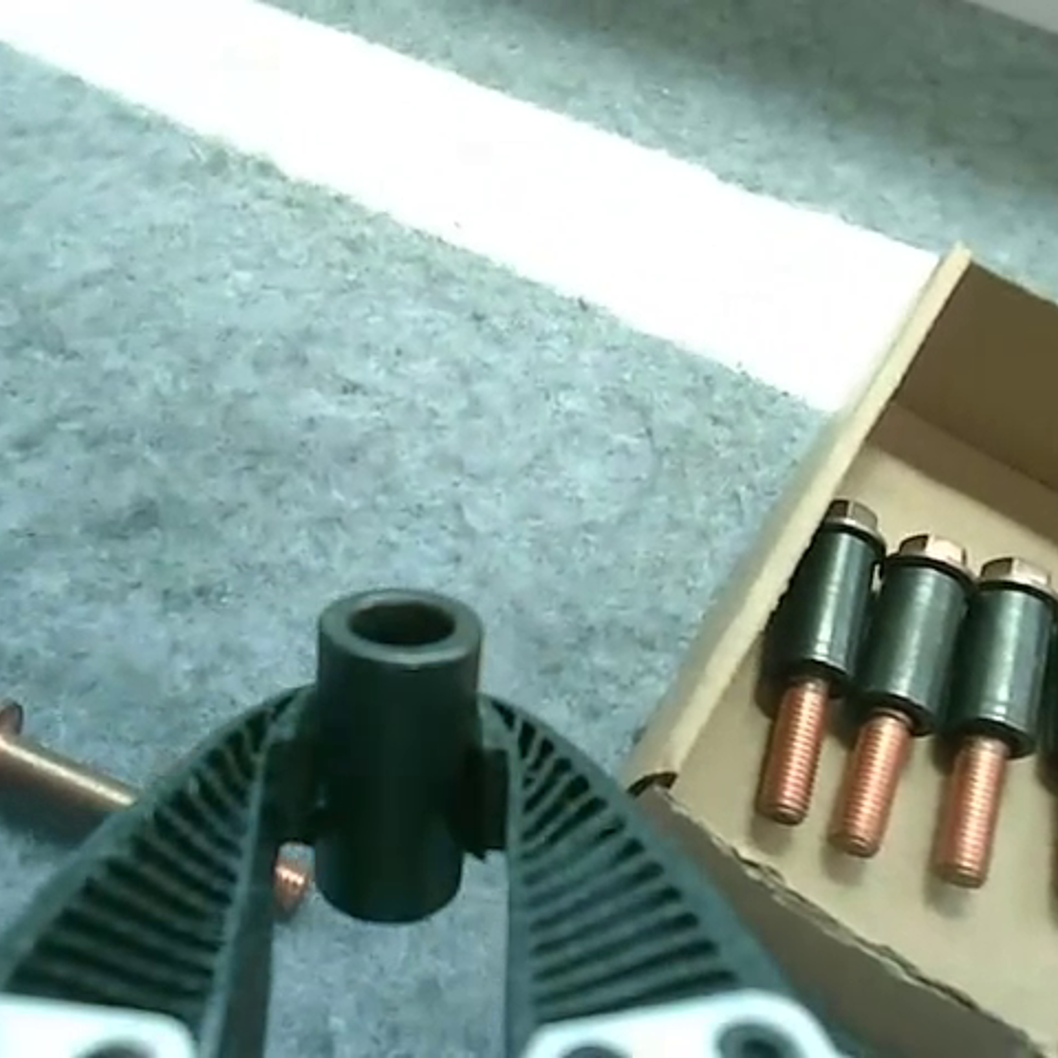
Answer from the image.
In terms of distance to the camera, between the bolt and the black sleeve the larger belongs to the bolt.
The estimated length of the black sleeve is 3.8 centimeters.
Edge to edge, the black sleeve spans 1.8 centimeters.
